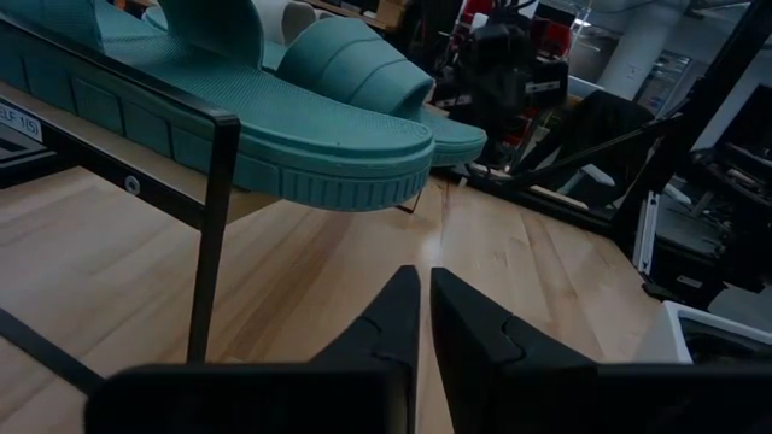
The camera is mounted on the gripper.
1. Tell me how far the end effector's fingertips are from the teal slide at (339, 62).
18.7 centimetres.
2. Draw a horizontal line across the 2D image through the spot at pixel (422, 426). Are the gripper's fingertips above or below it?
Above.
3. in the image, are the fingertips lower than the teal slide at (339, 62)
Yes.
